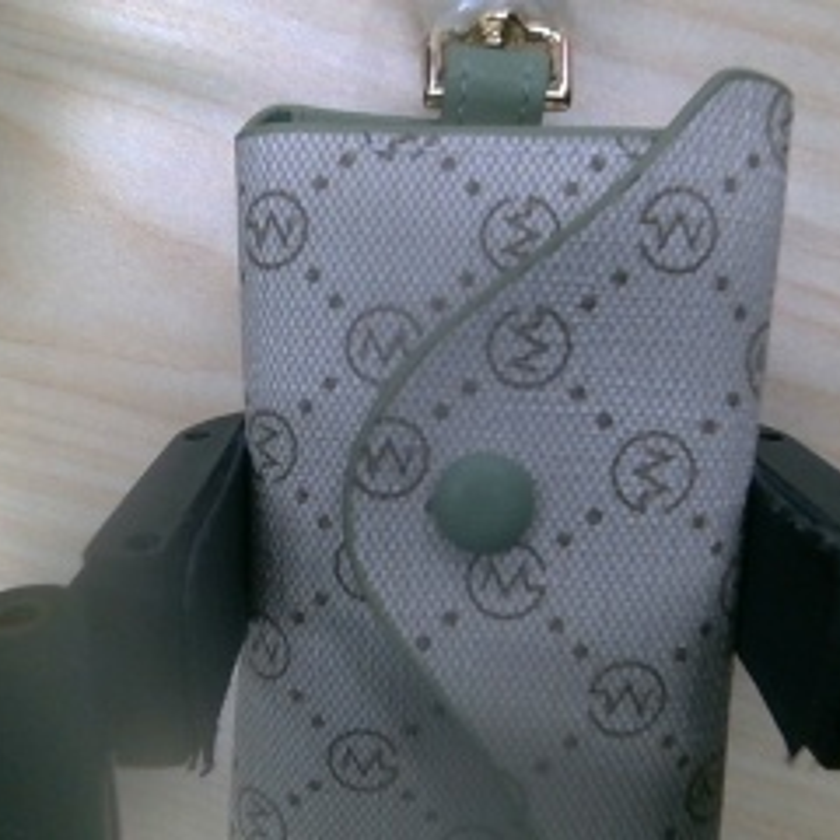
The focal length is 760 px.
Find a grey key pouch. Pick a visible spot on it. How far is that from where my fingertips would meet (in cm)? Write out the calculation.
Where the fingertips would meet: pixel (464, 463), depth ≈ 11.2 cm
Grey key pouch: pixel (505, 274), depth ≈ 7.5 cm
Ahead = object depth - fingertip depth = 7.5 - 11.2 = -3.7 cm
Right of the fingertips ≈ 0.1 cm
Down from the fingertips ≈ -2.1 cm
Distance = √(ahead² + right² + down²) = √((-3.7)² + 0.1² + (-2.1)²) = 4.3 cm
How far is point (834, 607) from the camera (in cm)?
6.9
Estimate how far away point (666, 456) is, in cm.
7.6
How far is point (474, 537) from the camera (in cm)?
7.7
